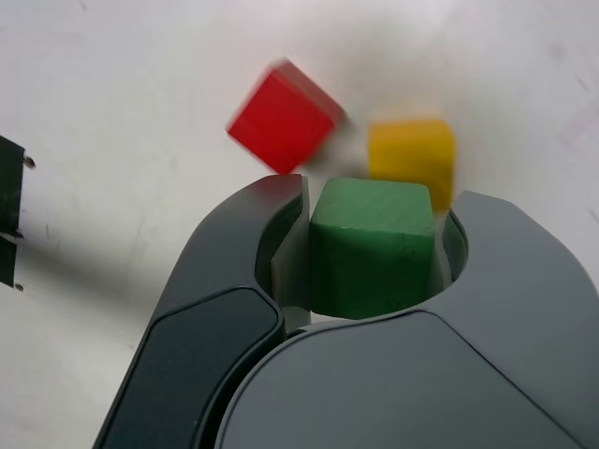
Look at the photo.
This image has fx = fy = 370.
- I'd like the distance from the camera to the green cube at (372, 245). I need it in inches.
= 4.4
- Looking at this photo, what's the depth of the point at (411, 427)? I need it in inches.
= 2.0
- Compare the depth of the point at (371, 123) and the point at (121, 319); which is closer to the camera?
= point at (371, 123)
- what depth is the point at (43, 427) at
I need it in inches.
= 17.9
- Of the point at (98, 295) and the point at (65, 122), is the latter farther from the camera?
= No.
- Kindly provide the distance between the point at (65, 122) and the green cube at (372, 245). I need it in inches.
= 8.8
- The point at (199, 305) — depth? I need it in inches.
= 2.9
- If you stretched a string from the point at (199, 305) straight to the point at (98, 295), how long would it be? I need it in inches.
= 11.4
